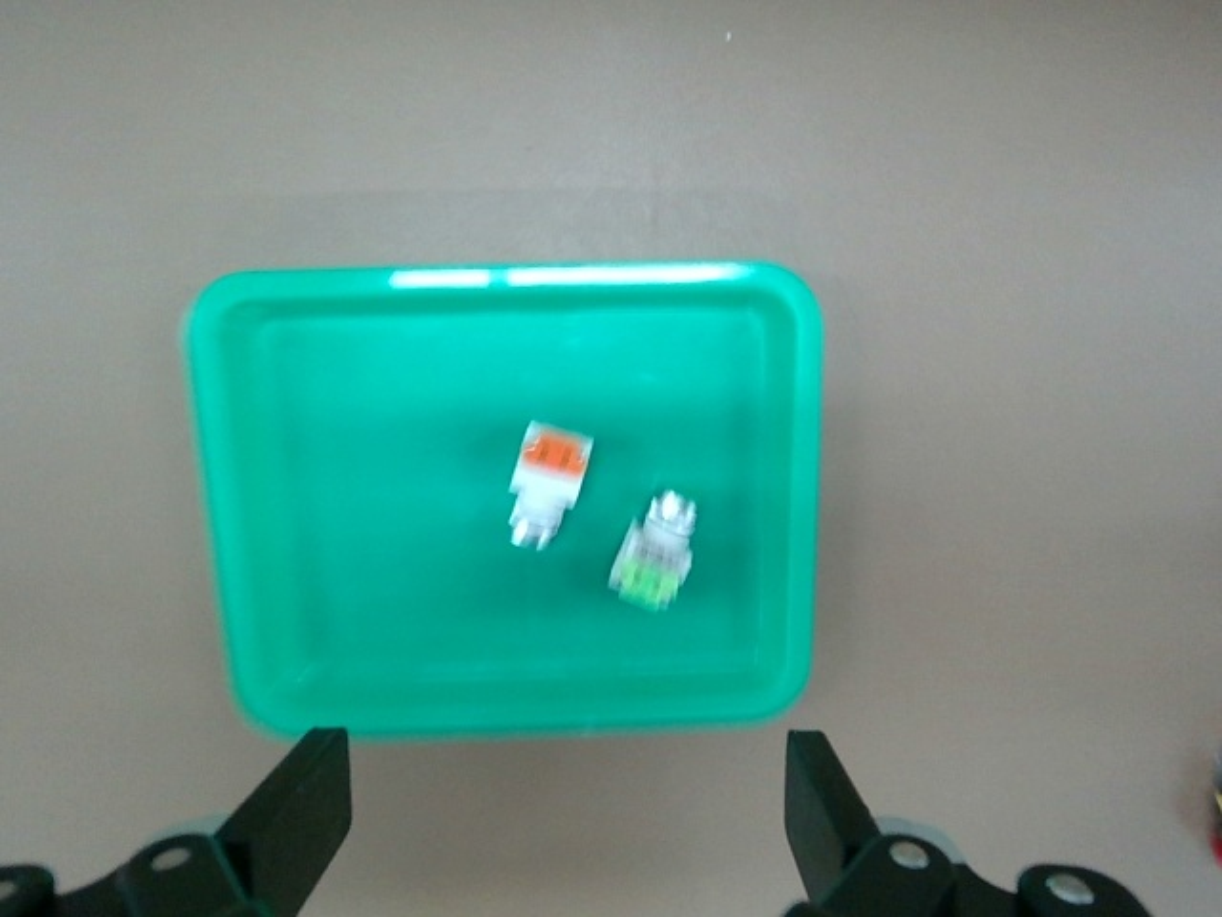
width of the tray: 331 mm
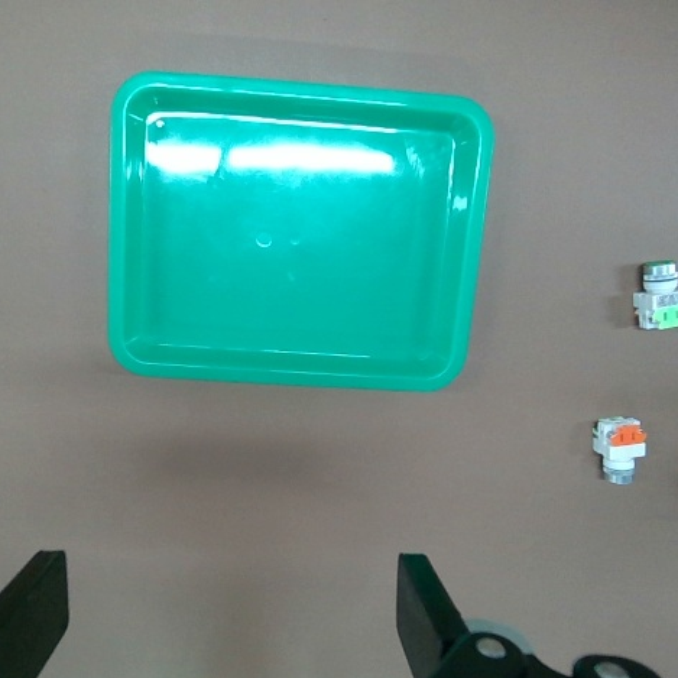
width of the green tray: 329 mm
